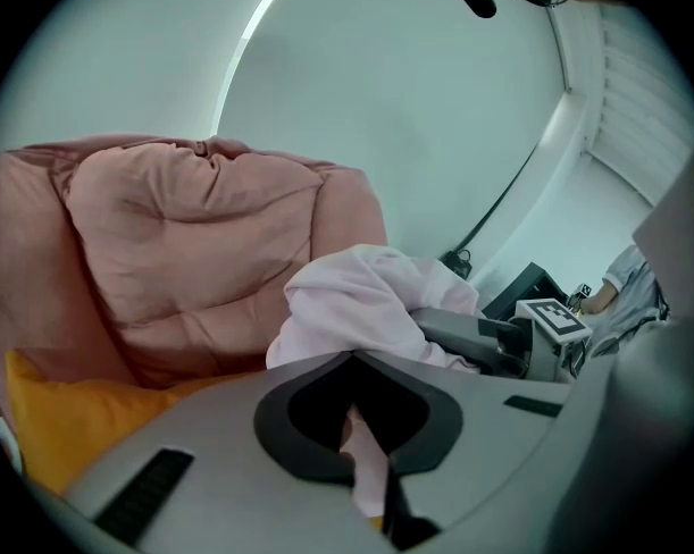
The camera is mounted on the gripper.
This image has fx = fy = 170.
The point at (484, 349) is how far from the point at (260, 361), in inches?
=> About 13.2 inches.
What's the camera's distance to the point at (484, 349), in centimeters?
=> 10.5 centimeters, roughly.
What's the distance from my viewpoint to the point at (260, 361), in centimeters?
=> 28.3 centimeters, roughly.
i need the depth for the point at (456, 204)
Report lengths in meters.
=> The depth is 0.867 meters.
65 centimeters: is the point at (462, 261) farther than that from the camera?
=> yes
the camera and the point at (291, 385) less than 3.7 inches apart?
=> yes
